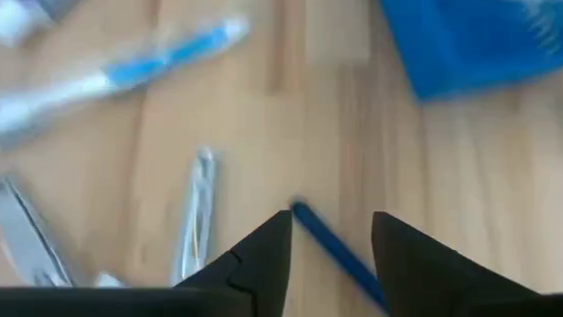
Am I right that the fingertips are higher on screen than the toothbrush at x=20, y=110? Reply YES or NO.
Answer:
NO
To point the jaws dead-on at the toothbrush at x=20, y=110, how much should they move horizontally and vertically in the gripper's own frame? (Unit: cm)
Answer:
left: 15.9, then up: 2.4
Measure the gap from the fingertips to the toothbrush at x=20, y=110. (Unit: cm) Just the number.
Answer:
17.6
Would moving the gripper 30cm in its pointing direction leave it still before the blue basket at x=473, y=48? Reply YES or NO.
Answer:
NO
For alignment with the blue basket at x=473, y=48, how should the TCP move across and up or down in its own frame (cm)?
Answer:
right: 9.5, then up: 5.3
